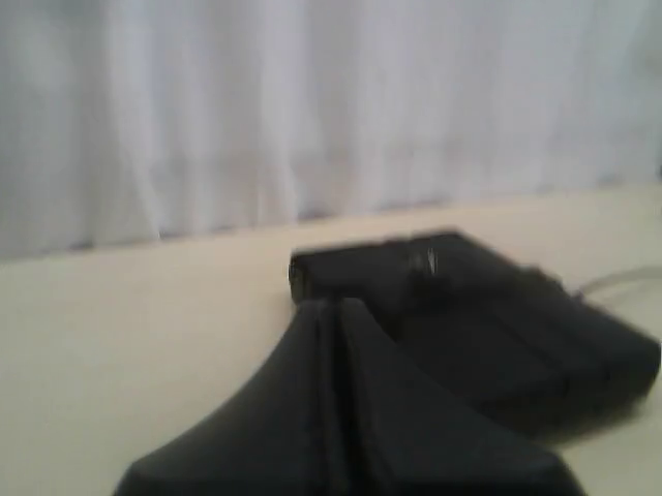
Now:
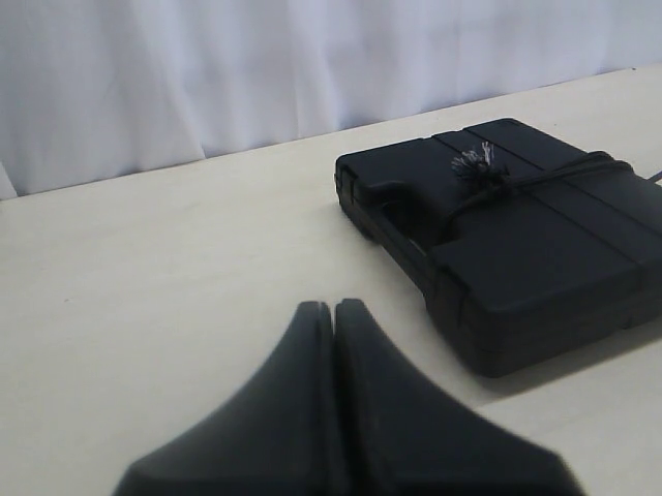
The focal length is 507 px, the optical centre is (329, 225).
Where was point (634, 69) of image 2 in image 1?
[565, 191]
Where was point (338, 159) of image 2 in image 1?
[294, 255]
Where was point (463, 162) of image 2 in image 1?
[410, 268]
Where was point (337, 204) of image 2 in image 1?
[288, 293]
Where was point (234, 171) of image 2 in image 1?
[189, 255]
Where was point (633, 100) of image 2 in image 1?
[564, 220]
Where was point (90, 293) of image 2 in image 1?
[23, 375]
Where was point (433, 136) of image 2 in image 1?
[384, 243]
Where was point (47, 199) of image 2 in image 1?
out of view
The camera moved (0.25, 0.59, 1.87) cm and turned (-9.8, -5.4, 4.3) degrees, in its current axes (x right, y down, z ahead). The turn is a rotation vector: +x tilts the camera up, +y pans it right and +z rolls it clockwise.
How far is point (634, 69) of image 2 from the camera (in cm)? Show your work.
In image 1: (565, 191)
Lens distortion: small
Corrected for the turn = (565, 191) rotated by (9.8, 5.4, -4.3) degrees = (628, 77)
Shift in y = 77 − 69 = 8 px, too small to triangulate
Depth by eye ≈ 81.7 cm
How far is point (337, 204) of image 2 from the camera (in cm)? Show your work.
In image 1: (288, 293)
Lens distortion: small
Corrected for the turn = (288, 293) rotated by (9.8, 5.4, -4.3) degrees = (338, 207)
Shift in y = 207 − 204 = 3 px, too small to triangulate
Depth by eye ≈ 53.7 cm
